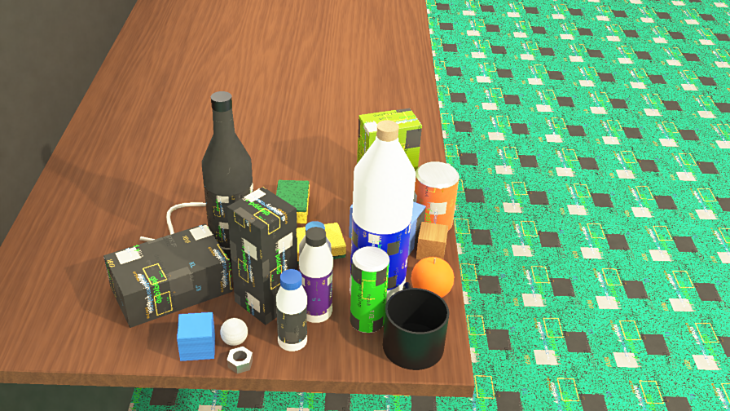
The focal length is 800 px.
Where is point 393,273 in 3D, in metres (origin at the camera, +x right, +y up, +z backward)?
(0.044, -0.103, -1.213)

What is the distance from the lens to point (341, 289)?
1287 mm

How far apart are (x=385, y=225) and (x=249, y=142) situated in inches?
21.71

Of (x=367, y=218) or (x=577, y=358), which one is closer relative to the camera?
(x=367, y=218)

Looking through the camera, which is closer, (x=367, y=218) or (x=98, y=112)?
(x=367, y=218)

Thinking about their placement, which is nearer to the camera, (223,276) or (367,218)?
(367,218)

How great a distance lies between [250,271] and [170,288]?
0.423ft

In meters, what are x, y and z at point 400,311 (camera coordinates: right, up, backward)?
(0.053, -0.160, -1.205)

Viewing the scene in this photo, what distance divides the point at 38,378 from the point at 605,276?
197.6 centimetres

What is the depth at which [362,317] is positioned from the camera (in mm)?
1190

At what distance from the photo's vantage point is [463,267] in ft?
8.751

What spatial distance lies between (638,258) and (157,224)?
1872mm

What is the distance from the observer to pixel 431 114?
171.9cm

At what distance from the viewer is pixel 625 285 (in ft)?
8.636

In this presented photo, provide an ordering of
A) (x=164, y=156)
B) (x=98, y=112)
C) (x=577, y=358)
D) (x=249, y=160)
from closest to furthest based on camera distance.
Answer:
(x=249, y=160)
(x=164, y=156)
(x=98, y=112)
(x=577, y=358)

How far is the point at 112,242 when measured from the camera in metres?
1.354

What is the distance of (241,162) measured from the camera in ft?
3.965

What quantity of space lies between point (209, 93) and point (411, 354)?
86.5cm

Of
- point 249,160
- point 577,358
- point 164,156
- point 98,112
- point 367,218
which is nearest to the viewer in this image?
point 367,218

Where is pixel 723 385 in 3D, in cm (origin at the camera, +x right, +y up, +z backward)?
(103.5, -51.9, -231.4)

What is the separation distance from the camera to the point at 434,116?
1.714 m

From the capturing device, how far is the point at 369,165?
111.3cm

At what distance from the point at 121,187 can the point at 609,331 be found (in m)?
1.610
